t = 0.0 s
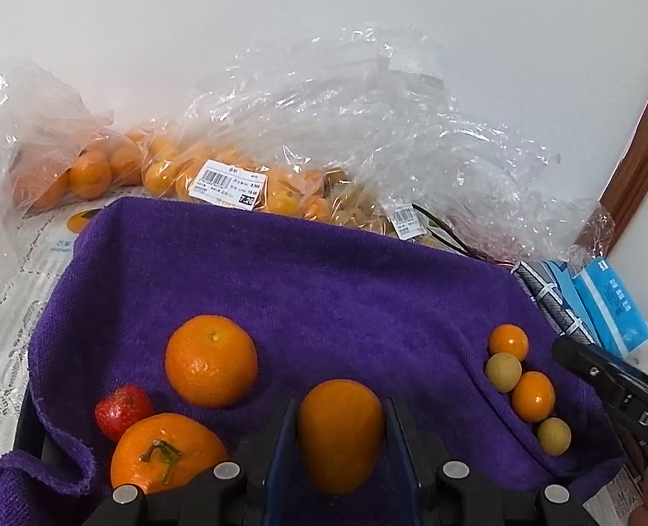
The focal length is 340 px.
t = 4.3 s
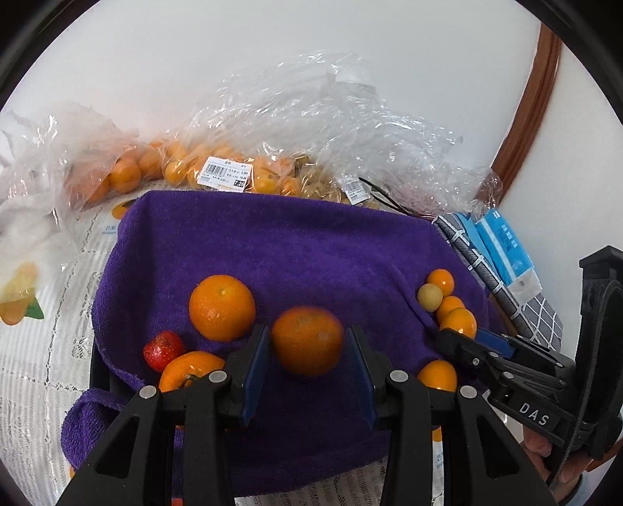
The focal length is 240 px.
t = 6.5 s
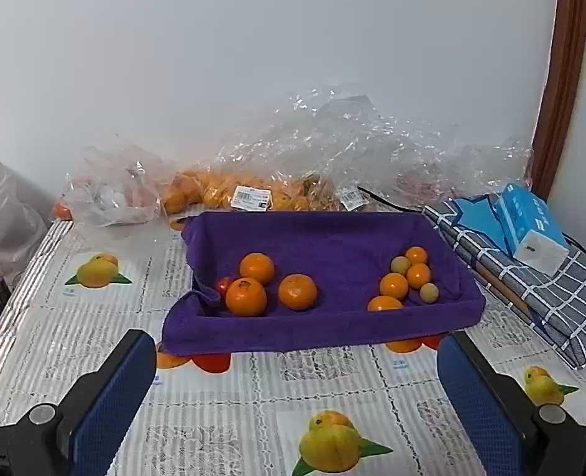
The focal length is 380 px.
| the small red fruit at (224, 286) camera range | 41.8 cm |
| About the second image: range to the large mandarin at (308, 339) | 11.5 cm |
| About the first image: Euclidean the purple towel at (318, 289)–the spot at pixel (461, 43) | 34.1 cm |
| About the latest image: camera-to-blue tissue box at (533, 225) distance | 47.5 cm |
